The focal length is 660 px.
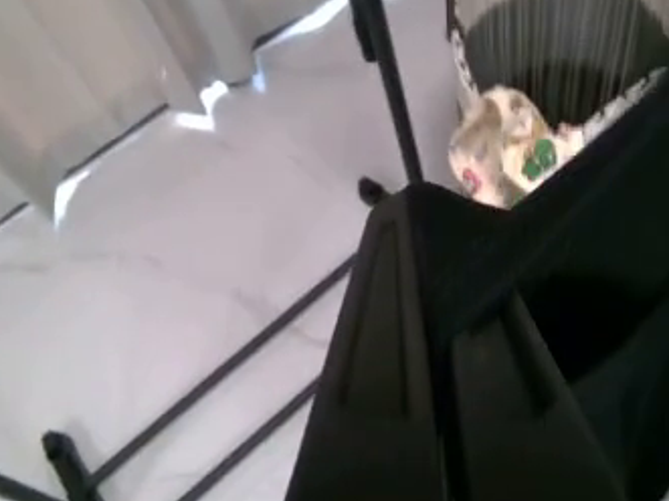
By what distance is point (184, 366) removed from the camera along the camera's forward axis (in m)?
1.179

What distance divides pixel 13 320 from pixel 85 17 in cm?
61.6

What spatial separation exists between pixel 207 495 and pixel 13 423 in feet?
1.355

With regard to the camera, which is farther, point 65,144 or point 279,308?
point 65,144

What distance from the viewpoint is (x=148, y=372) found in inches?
46.88

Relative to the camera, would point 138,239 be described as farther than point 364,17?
Yes

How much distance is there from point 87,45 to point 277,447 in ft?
2.874

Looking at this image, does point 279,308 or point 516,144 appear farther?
point 279,308

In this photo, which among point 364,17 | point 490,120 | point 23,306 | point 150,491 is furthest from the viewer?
point 23,306

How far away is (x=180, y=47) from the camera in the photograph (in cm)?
141.7

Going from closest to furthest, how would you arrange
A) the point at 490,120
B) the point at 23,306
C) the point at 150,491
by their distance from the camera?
1. the point at 490,120
2. the point at 150,491
3. the point at 23,306

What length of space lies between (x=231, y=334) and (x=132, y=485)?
0.293 metres

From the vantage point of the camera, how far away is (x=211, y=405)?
3.679 feet

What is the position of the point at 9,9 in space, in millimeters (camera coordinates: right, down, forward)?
(-588, -438, 1191)

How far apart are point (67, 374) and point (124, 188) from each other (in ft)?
1.422

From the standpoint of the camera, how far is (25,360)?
4.151 ft

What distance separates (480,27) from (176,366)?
778 mm

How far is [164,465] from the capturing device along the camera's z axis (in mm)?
1079

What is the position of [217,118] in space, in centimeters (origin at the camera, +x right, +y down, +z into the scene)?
(-26.8, -30.6, 151.8)

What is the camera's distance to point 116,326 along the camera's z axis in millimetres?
1265

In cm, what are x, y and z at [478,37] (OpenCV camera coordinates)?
(23.4, -34.6, 104.4)

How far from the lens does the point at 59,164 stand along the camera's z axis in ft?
4.736

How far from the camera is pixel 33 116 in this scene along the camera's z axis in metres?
1.345
